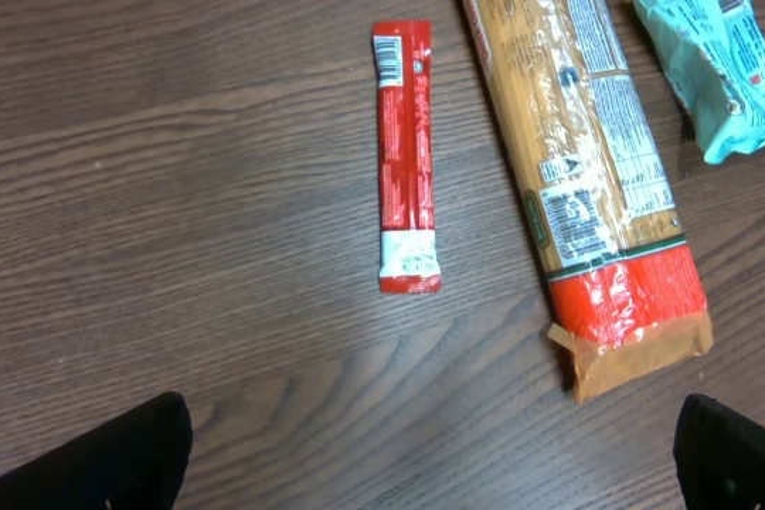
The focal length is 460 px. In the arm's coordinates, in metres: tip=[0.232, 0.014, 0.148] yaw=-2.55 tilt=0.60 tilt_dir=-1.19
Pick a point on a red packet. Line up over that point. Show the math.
Red packet: pixel (411, 271)
Spot straight below the gripper: (382, 354)
Error right in the image ≈ 0.014 m
Error up in the image ≈ 0.045 m
Image right, in the arm's axes = (cos(yaw), sin(yaw)) = (cos(-2.55), sin(-2.55)) = (-0.830, -0.558)
Image up, in the arm's axes = (-sin(yaw), cos(yaw)) = (0.558, -0.830)
Move = error right · image right + error up · image up = 0.014 · (-0.830, -0.558) + 0.045 · (0.558, -0.830) = (0.013, -0.045) m
New position = tip + move = (0.232, 0.014) + (0.013, -0.045) = (0.245, -0.031) m
Distance to move = √(0.013² + (-0.045)²) = 0.047 m
Lined up to begin with (within 0.02 m)? 0.047 ≥ 0.02, so no
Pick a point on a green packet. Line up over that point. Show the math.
Green packet: pixel (718, 61)
Spot straight below the gripper: (382, 354)
Error right in the image ≈ 0.192 m
Error up in the image ≈ 0.171 m
Image right, in the arm's axes = (cos(yaw), sin(yaw)) = (cos(-2.55), sin(-2.55)) = (-0.830, -0.558)
Image up, in the arm's axes = (-sin(yaw), cos(yaw)) = (0.558, -0.830)
Move = error right · image right + error up · image up = 0.192 · (-0.830, -0.558) + 0.171 · (0.558, -0.830) = (-0.064, -0.249) m
New position = tip + move = (0.232, 0.014) + (-0.064, -0.249) = (0.168, -0.235) m
Distance to move = √((-0.064)² + (-0.249)²) = 0.257 m
Lined up to begin with (within 0.02 m)? 0.257 ≥ 0.02, so no
